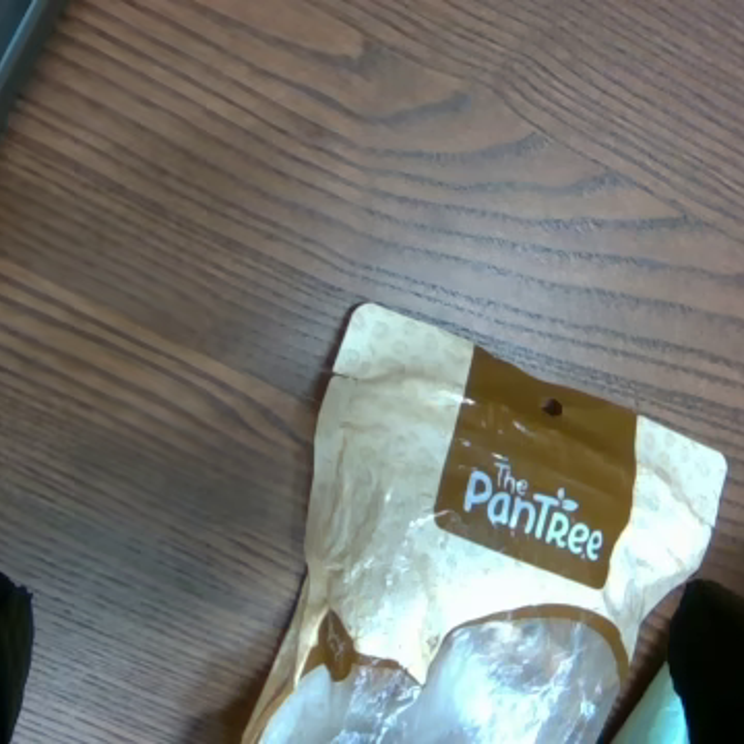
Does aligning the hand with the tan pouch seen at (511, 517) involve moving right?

Yes.

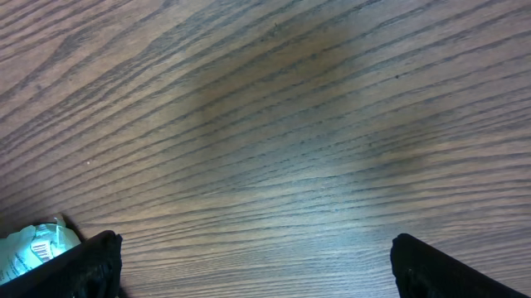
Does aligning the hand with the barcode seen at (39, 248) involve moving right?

No.

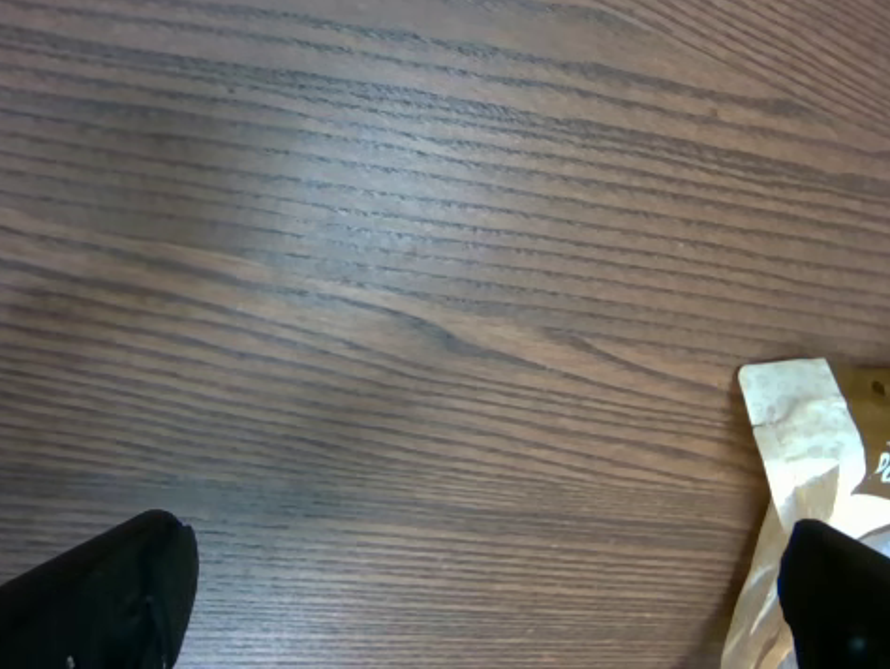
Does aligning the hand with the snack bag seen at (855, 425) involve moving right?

Yes.

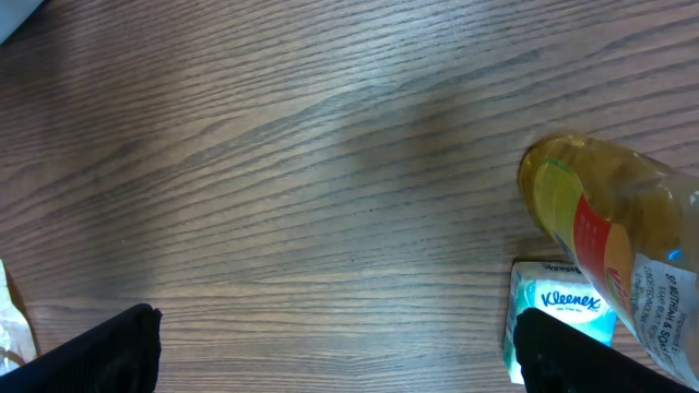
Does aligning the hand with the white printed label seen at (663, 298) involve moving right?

Yes.

